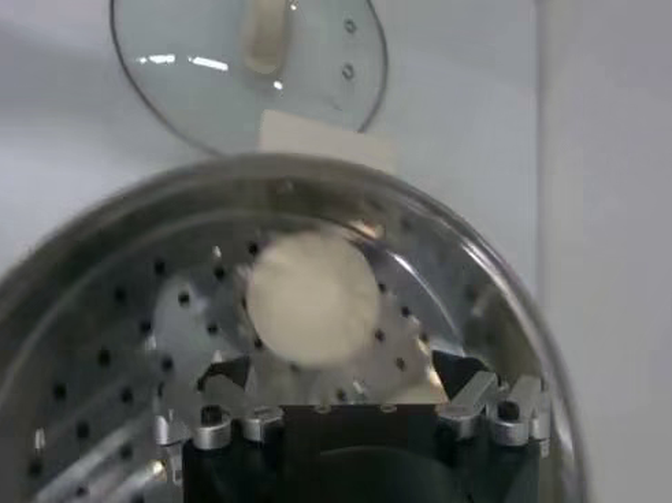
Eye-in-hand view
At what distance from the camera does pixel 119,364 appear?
approximately 230 mm

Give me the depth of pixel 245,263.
approximately 265 mm

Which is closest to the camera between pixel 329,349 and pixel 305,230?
pixel 329,349

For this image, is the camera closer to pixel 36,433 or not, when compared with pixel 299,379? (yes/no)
yes

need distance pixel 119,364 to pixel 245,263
approximately 86 mm

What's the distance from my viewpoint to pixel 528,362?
approximately 251 mm

